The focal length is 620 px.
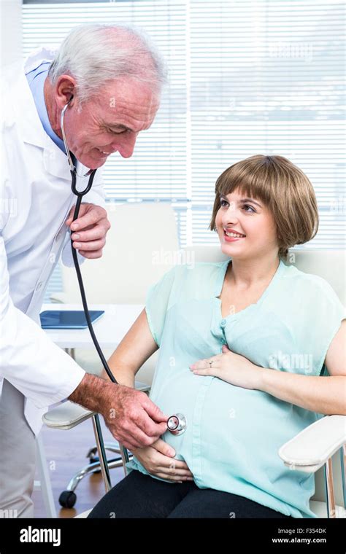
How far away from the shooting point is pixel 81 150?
3.88 feet

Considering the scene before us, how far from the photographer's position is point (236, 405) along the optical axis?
1244 mm

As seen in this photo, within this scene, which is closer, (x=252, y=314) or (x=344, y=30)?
(x=252, y=314)

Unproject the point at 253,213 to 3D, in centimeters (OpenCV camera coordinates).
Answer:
(18, -14, 137)

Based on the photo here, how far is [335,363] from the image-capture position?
1.25 meters

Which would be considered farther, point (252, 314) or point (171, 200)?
point (171, 200)

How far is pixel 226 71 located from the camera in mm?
4242

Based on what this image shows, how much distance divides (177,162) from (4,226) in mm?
3297

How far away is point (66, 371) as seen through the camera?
3.83 feet

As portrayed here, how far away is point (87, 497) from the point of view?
2260 mm

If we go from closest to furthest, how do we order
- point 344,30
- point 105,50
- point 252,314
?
point 105,50
point 252,314
point 344,30

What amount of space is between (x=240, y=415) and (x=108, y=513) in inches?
12.7

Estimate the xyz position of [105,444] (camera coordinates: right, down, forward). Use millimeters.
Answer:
(-277, 688, 2545)

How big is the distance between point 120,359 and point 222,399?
283 mm

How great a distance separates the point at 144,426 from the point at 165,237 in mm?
1671

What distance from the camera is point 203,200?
4.42m

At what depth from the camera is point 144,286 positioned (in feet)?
8.88

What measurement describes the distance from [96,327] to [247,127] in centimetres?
277

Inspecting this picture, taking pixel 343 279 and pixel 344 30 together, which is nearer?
pixel 343 279

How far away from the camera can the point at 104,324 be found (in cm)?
193

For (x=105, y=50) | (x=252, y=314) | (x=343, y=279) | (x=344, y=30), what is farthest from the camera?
(x=344, y=30)

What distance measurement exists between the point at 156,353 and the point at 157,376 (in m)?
0.93

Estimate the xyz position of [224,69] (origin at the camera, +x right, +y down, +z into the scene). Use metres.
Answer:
(0.35, -1.42, 4.25)
